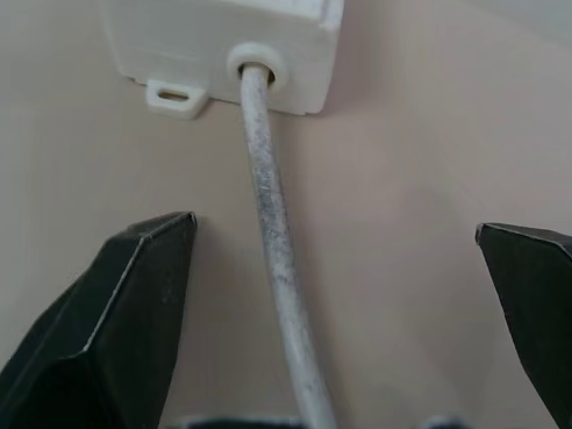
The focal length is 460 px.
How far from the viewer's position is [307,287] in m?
0.098

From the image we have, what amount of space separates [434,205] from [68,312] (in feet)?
0.276

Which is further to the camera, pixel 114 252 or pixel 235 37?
pixel 235 37

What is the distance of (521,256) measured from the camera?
8.3 centimetres

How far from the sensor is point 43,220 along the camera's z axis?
0.101 metres

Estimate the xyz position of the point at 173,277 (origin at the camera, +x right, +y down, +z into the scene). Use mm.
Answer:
(-20, 11, 83)

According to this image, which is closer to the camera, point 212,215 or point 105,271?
point 105,271

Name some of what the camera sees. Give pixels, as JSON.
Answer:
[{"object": "thin white cord", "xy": [276, 245]}]

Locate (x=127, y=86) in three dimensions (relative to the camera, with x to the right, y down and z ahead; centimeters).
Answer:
(-4.2, -3.4, 12.1)

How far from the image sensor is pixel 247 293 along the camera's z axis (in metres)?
0.096

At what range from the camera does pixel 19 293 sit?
9.4 cm

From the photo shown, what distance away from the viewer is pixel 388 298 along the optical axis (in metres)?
0.100

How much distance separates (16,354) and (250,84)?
0.242 feet

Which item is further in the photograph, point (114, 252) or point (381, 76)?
point (381, 76)

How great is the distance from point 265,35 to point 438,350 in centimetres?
7.8

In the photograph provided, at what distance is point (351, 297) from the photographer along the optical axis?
99mm

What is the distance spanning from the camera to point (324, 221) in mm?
107
